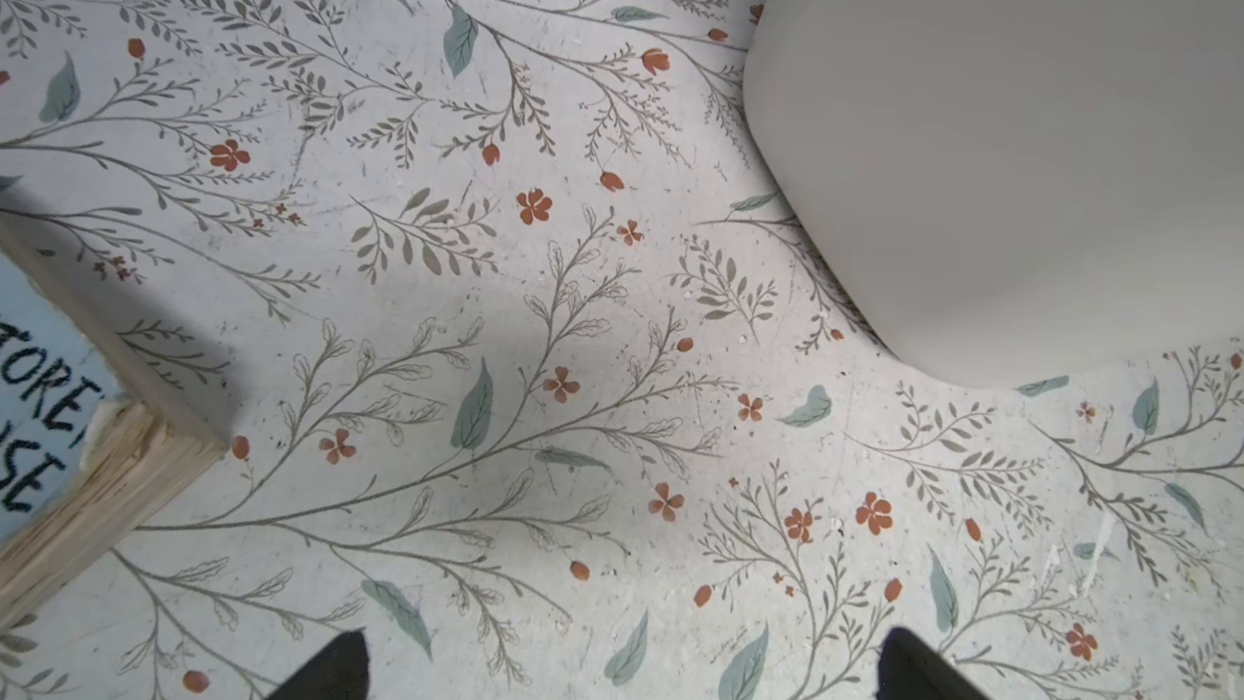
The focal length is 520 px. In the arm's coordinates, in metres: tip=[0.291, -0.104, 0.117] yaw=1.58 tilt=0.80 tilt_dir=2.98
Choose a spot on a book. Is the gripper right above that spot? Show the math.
Book: pixel (45, 440)
Spot straight below the gripper: (568, 607)
Gap right in the picture ≈ -0.158 m
Gap up in the picture ≈ 0.049 m
Picture right, in the arm's axes = (cos(yaw), sin(yaw)) = (cos(1.58), sin(1.58)) = (-0.009, 1.000)
Picture up, in the arm's axes = (-sin(yaw), cos(yaw)) = (-1.000, -0.009)
Move = gap right × picture right + gap up × picture up = -0.158 × (-0.009, 1.000) + 0.049 × (-1.000, -0.009) = (-0.048, -0.158) m
Goal = tip + move = (0.291, -0.104) + (-0.048, -0.158) = (0.243, -0.262) m
Length of the move = √((-0.048)² + (-0.158)²) = 0.165 m
Lined up (within 0.02 m)? 0.165 ≥ 0.02, so no
